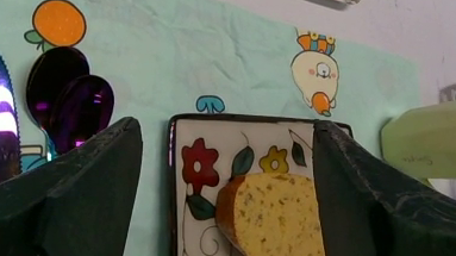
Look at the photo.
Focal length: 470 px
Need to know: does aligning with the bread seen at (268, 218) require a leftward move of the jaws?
nope
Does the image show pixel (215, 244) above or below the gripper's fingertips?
Pixel (215, 244) appears below the gripper's fingertips in the image.
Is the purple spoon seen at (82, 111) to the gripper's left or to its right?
The purple spoon seen at (82, 111)? left.
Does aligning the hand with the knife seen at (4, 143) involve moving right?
nope
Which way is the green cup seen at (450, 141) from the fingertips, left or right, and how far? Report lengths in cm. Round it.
Approximately 21 cm to the right.
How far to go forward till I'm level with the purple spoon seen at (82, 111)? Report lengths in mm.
Close to 85 mm.
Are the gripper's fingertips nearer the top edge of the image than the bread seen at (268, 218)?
Yep.
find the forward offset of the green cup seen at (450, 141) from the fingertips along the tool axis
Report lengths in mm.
158 mm ahead.
